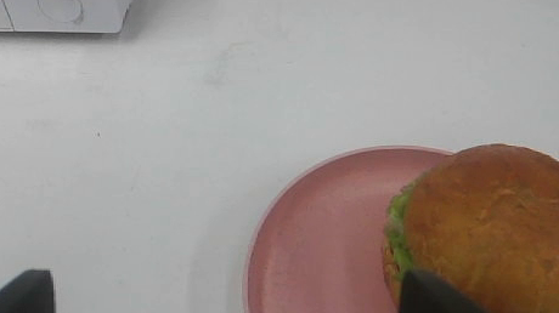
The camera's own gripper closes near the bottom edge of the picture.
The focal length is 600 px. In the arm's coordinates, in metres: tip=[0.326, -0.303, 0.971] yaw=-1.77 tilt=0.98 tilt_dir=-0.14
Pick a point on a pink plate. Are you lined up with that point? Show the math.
Pink plate: pixel (320, 288)
Going straight down, the gripper lands: below the picture
Error right in the picture ≈ 0.041 m
Error up in the picture ≈ 0.102 m
Picture right, in the arm's axes = (cos(yaw), sin(yaw)) = (cos(-1.77), sin(-1.77)) = (-0.198, -0.980)
Picture up, in the arm's axes = (-sin(yaw), cos(yaw)) = (0.980, -0.198)
Move = error right · picture right + error up · picture up = 0.041 · (-0.198, -0.980) + 0.102 · (0.980, -0.198) = (0.092, -0.060) m
Target = tip + move = (0.326, -0.303) + (0.092, -0.060) = (0.418, -0.363) m
Length of the move = √(0.092² + (-0.060)²) = 0.110 m
Lined up (within 0.02 m)? 0.110 ≥ 0.02, so no
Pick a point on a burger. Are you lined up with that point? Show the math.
Burger: pixel (507, 240)
Going straight down, the gripper lands: below the picture
Error right in the picture ≈ 0.124 m
Error up in the picture ≈ 0.091 m
Picture right, in the arm's axes = (cos(yaw), sin(yaw)) = (cos(-1.77), sin(-1.77)) = (-0.198, -0.980)
Picture up, in the arm's axes = (-sin(yaw), cos(yaw)) = (0.980, -0.198)
Move = error right · picture right + error up · picture up = 0.124 · (-0.198, -0.980) + 0.091 · (0.980, -0.198) = (0.065, -0.140) m
Target = tip + move = (0.326, -0.303) + (0.065, -0.140) = (0.391, -0.443) m
Length of the move = √(0.065² + (-0.140)²) = 0.154 m
Lined up (within 0.02 m)? 0.154 ≥ 0.02, so no
